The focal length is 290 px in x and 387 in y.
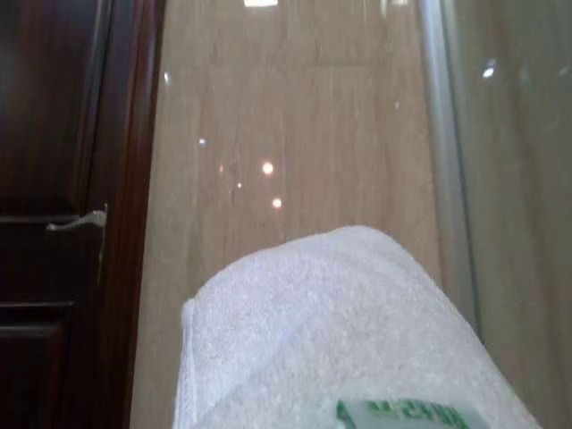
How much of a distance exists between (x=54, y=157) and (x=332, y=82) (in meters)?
0.60

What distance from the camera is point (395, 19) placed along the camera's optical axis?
1.835 feet

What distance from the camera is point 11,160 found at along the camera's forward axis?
622mm

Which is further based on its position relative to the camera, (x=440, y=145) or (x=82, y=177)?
(x=82, y=177)

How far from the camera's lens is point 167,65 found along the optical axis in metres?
0.55

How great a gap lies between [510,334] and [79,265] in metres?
0.77

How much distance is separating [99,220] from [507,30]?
2.706 ft

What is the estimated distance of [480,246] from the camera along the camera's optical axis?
430 mm

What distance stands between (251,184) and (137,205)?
0.19m

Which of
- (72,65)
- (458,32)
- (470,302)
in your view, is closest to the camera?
(470,302)

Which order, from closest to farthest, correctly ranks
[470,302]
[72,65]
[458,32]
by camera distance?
[470,302]
[458,32]
[72,65]

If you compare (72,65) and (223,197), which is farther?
(72,65)

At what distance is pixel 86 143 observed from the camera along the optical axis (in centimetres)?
62.4

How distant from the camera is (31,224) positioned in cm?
59.1

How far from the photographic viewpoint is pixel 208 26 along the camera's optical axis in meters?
0.57

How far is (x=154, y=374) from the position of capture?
1.449 ft

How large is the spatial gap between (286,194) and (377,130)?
0.18 m

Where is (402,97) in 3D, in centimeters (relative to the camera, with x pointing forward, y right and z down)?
(52.3, 20.4, -16.3)

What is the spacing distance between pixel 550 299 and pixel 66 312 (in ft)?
2.76

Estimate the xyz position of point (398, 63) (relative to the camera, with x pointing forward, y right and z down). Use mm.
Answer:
(538, 202, -216)

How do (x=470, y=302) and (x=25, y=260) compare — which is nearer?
(x=470, y=302)

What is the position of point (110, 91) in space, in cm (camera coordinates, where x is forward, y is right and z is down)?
(64.7, -40.3, -21.4)

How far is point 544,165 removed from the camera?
0.49 meters
